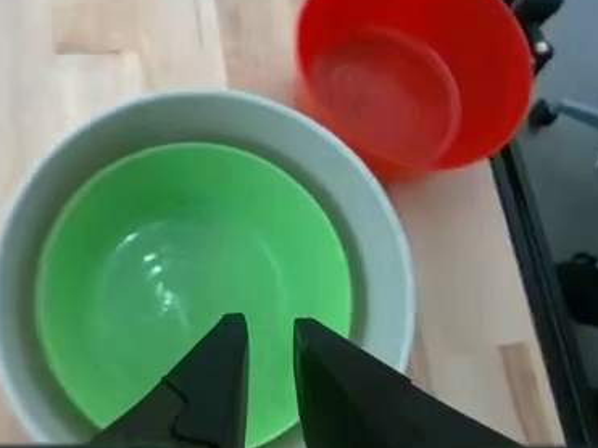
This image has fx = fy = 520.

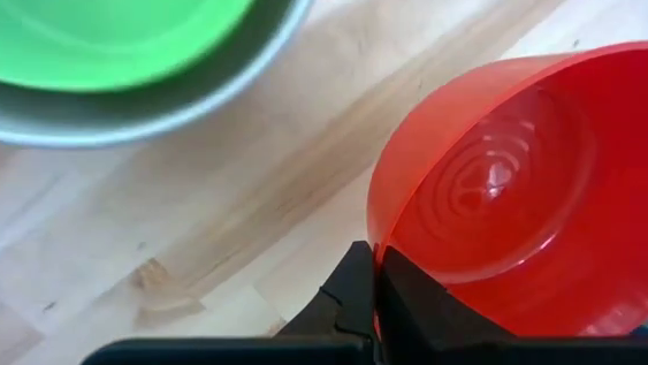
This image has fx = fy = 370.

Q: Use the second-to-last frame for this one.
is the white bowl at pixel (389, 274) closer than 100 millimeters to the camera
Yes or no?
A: no
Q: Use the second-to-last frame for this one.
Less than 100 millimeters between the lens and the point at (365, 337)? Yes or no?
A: no
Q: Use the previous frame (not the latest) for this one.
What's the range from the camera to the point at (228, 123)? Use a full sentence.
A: In camera coordinates, the point at (228, 123) has a depth of 205 millimeters.
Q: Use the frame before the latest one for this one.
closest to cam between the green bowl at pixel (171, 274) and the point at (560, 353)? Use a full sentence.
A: Between the green bowl at pixel (171, 274) and the point at (560, 353), the lens is nearest to the green bowl at pixel (171, 274).
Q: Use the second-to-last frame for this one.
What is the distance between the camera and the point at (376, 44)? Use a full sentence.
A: The range from the camera to the point at (376, 44) is 313 millimeters.
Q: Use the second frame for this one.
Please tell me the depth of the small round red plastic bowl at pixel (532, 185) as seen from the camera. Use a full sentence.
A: Judging by eye, the small round red plastic bowl at pixel (532, 185) is 151 millimeters from the camera.
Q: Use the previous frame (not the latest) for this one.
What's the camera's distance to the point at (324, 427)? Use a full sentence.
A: The depth at the point at (324, 427) is 84 millimeters.
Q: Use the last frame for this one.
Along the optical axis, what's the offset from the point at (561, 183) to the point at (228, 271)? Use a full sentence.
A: Along the viewing axis, the point at (228, 271) lies beyond the point at (561, 183) by 44 millimeters.
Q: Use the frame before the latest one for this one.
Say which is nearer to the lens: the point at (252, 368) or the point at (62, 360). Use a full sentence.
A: Looking at the point at (252, 368) and the point at (62, 360), what sits nearer the lens is the point at (62, 360).
